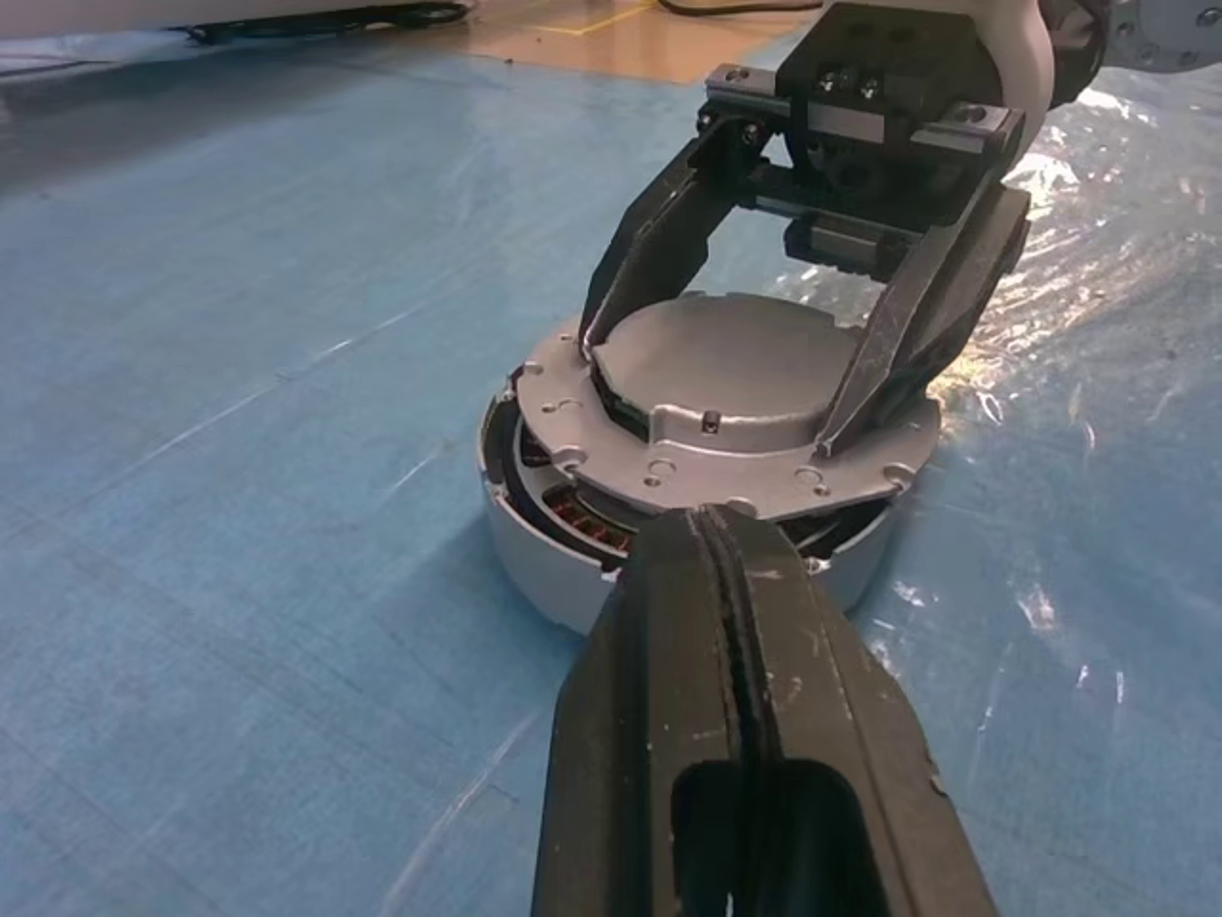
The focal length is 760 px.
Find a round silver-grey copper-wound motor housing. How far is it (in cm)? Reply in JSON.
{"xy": [697, 405], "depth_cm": 15.0}
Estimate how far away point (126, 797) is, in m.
0.14
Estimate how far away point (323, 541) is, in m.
0.19
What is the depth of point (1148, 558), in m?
0.17
